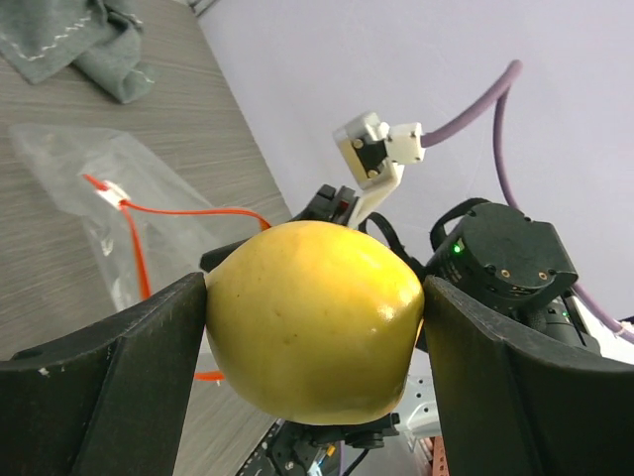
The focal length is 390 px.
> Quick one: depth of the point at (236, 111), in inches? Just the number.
29.5
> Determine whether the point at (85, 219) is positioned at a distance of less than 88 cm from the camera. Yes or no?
Yes
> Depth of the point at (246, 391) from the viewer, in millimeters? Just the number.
126
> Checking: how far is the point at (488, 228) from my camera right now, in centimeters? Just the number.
20.7
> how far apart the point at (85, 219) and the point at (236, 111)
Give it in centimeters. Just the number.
41.8
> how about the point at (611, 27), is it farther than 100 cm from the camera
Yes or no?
No
